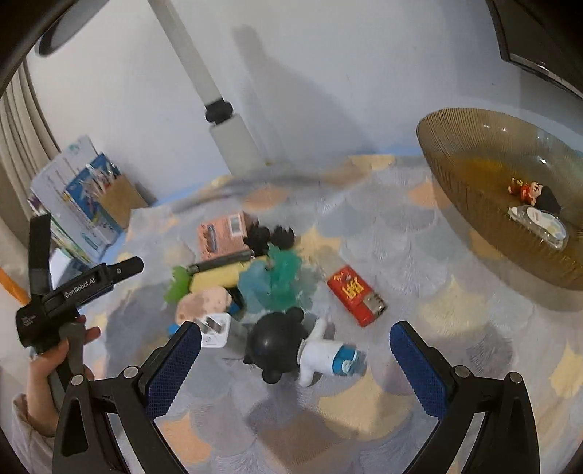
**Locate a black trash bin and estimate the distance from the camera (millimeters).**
Not found.

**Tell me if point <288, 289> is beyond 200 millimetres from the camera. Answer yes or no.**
No.

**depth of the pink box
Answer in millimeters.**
199 millimetres.

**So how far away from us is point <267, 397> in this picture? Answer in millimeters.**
123 millimetres.

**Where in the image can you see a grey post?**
<235, 143>

